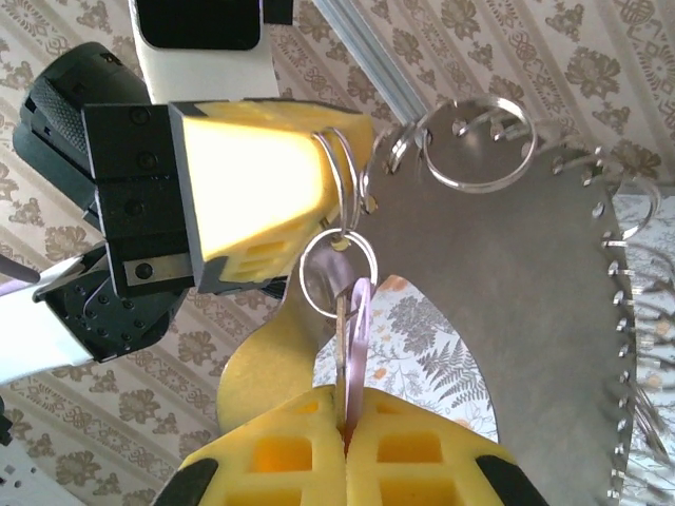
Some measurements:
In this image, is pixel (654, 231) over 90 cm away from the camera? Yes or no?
No

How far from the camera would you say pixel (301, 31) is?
The camera is 72.2 cm from pixel (301, 31).

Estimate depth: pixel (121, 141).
Roughly 13.5 cm from the viewpoint.

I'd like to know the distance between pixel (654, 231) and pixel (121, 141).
It's about 54.3 cm.

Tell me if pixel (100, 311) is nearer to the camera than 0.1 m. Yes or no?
No

